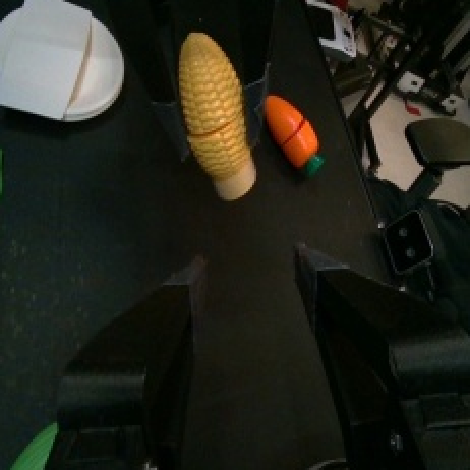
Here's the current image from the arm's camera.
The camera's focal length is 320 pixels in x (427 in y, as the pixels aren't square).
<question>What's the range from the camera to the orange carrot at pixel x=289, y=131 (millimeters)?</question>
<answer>336 mm, roughly.</answer>
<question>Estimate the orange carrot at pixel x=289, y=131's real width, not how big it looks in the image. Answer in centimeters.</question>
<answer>I'd estimate 3.9 cm.</answer>
